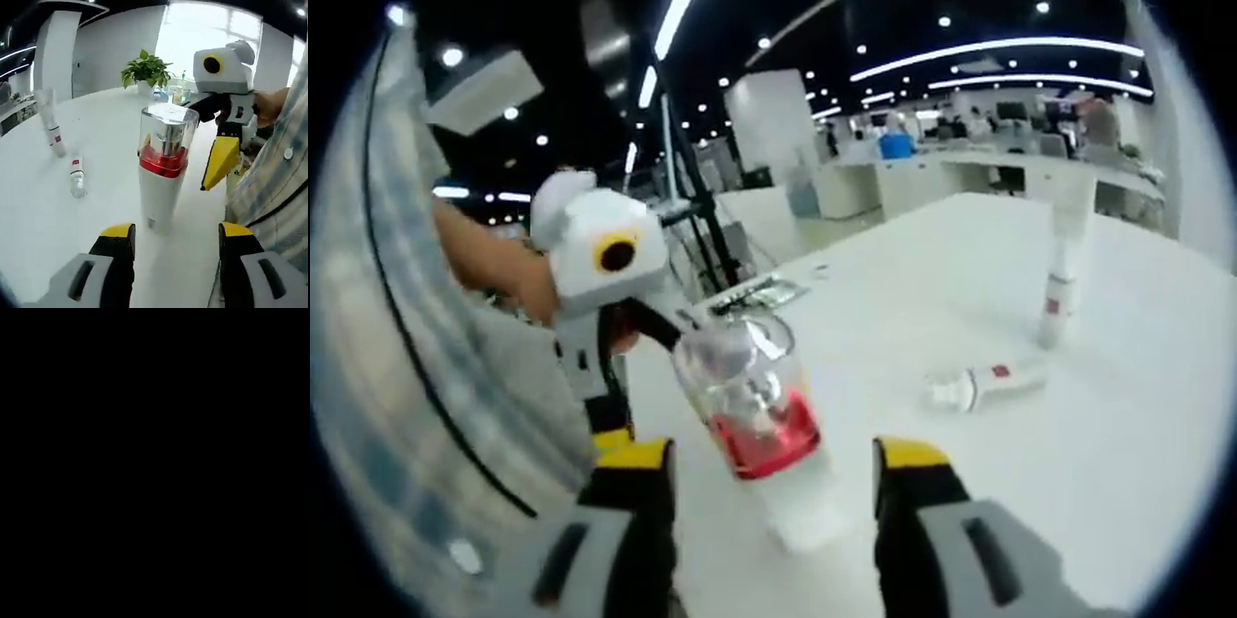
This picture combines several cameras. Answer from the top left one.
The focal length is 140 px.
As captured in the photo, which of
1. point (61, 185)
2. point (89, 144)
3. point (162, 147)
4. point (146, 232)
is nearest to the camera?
point (162, 147)

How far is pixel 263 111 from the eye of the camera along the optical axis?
0.147 m

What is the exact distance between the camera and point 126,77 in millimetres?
931

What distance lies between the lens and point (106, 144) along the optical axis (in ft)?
1.192

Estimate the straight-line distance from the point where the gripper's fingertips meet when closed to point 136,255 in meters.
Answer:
0.091

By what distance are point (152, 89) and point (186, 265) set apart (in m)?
1.014

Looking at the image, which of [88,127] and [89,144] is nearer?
[89,144]

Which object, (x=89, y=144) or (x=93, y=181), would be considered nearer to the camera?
(x=93, y=181)

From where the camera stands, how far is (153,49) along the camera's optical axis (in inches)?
76.06

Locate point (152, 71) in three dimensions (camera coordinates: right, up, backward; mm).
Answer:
(-33, 604, -874)

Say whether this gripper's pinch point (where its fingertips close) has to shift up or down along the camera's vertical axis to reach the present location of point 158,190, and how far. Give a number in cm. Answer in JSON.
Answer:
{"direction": "up", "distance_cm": 2.4}

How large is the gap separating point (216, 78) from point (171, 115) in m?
0.093

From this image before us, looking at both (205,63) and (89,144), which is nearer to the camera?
(205,63)

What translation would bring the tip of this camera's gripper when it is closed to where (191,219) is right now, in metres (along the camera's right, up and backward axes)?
(0.042, -0.047, -0.074)

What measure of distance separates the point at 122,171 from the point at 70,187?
11.6cm

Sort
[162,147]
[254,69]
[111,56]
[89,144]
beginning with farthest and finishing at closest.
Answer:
1. [111,56]
2. [254,69]
3. [89,144]
4. [162,147]

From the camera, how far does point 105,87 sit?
2594mm

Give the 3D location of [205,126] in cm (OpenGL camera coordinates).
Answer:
(21.8, 12.0, -54.3)

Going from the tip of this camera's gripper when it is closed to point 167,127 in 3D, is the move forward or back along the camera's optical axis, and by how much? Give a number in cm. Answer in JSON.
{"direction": "back", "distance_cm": 2.5}

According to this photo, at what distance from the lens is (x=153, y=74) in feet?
2.866

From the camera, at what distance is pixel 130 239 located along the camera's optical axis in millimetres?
79

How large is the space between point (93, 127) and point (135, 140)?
0.630 ft

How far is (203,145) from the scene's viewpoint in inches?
15.80

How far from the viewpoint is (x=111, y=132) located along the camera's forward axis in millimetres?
428

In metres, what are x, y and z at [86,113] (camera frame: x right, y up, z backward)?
(-0.342, 0.203, -0.595)

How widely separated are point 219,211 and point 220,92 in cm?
19.7

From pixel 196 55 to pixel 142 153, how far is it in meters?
0.142
